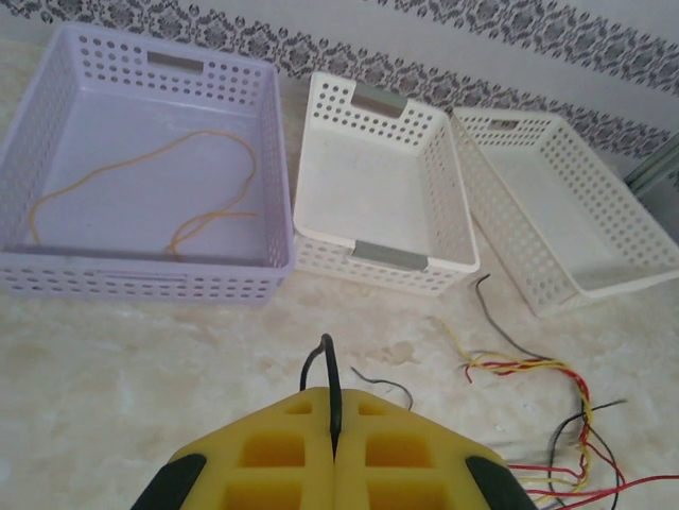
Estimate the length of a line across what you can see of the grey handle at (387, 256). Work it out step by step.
True size ≈ 7.9 cm
Opposite edges: (354, 249), (427, 265)
Size in the image = √((427 - 354)² + (265 - 249)²) = 75 px
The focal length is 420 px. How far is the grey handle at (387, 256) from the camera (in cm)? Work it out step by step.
Depth = focal length · true size / size in the image = 420 · 7.9 / 75 = 44.2 cm
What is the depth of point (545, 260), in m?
0.516
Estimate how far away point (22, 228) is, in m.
0.392
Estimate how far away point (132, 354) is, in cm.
37.2
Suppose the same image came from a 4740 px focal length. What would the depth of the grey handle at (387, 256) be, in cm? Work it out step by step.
Depth = focal length · true size / size in the image = 4740 · 7.9 / 75 = 499.3 cm
